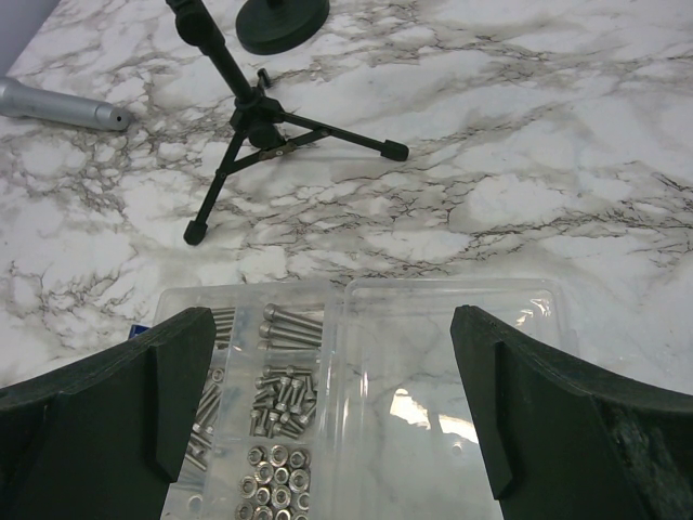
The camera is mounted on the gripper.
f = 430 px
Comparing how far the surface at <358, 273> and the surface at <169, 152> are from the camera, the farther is the surface at <169, 152>.
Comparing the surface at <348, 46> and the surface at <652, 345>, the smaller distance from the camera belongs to the surface at <652, 345>.
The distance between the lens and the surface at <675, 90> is 30.6cm.
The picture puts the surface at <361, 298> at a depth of 30.6cm.
